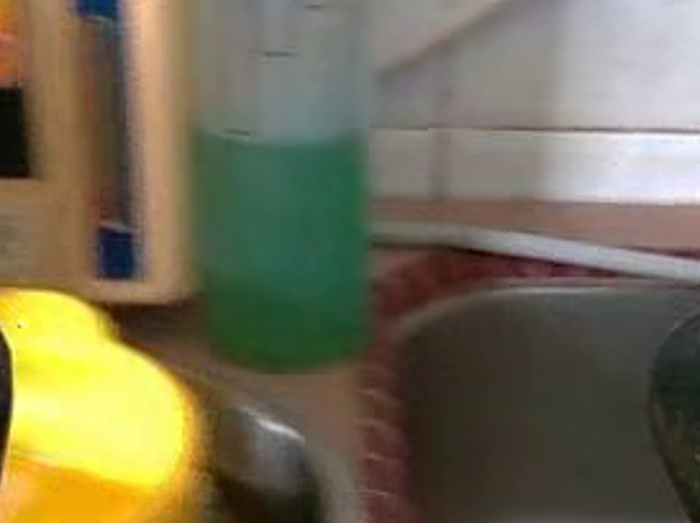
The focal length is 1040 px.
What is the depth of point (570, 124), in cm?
51.0
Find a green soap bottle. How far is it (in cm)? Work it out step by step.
Pixel: (288, 111)
Edge pixels: (196, 29), (365, 29)
Span in pixels = 365 - 196 = 169 px
True span: about 5.3 cm
Depth = focal length * true span / span in pixels = 1040 * 5.3 / 169 = 32.6 cm
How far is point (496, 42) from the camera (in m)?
0.495
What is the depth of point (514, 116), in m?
0.510
